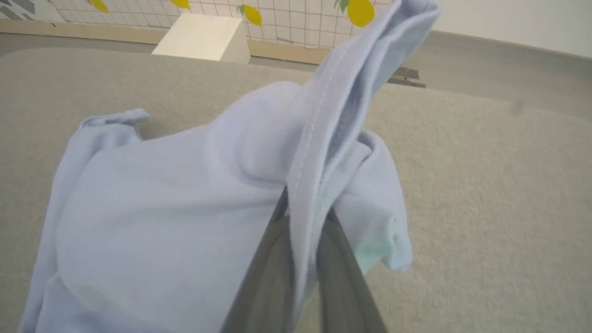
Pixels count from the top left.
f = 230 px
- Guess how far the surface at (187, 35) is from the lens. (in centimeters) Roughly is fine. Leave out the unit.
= 65
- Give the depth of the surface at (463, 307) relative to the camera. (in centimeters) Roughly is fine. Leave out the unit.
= 17
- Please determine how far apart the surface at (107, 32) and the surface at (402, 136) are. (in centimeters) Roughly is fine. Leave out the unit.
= 112
